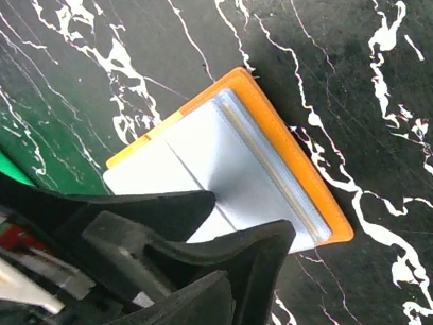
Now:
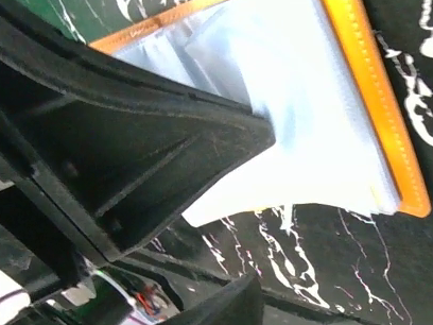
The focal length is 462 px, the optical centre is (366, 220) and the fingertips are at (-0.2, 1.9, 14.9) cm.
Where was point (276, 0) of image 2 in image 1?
[214, 108]
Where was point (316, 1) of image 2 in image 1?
[239, 104]
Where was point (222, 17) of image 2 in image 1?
[186, 126]
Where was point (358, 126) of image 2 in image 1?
[289, 185]
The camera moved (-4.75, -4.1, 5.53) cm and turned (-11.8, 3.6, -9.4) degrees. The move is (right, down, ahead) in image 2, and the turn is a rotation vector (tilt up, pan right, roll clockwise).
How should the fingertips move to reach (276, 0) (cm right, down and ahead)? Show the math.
In image 1: (214, 108)
Lens distortion: small
With the camera's turn undone = (214, 108) rotated by (11.8, -3.6, 9.4) degrees = (198, -33)
Disparity in x = 198 - 276 = -78 px
Pixels from centre = 198 - 366 = -168 px
Depth = (focal length × move right - pixels from centre × move ahead) / disparity = (462 × (-4.75) - (-168) × 5.53) / (-78) = (-2194.5 - (-929.04)) / (-78) = -1265.46 / (-78) = 16.2 cm
Right of the camera = (x - centre x) × depth / focal length = (276 - 366) × 16.2 / 462 = -3.2 cm
Down from the camera = (y - centre y) × depth / focal length = (0 - 220) × 16.2 / 462 = -7.7 cm
From the fingertips = (right, down, depth) - fingertips = (-3.2, -7.7, 16.2) - (-0.2, 1.9, 14.9) = (-3.0, -9.6, 1.3) cm
Between the fingers? no
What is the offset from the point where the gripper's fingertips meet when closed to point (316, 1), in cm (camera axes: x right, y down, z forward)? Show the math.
In image 1: (239, 104)
Lens distortion: small
With the camera's turn undone = (239, 104) rotated by (11.8, -3.6, 9.4) degrees = (226, -32)
Disparity in x = 226 - 316 = -90 px
Pixels from centre = 226 - 366 = -140 px
Depth = (focal length × move right - pixels from centre × move ahead) / disparity = (462 × (-4.75) - (-140) × 5.53) / (-90) = (-2194.5 - (-774.2)) / (-90) = -1420.3 / (-90) = 15.8 cm
Right of the camera = (x - centre x) × depth / focal length = (316 - 366) × 15.8 / 462 = -1.7 cm
Down from the camera = (y - centre y) × depth / focal length = (1 - 220) × 15.8 / 462 = -7.5 cm
From the fingertips = (right, down, depth) - fingertips = (-1.7, -7.5, 15.8) - (-0.2, 1.9, 14.9) = (-1.5, -9.4, 0.9) cm
Between the fingers? no
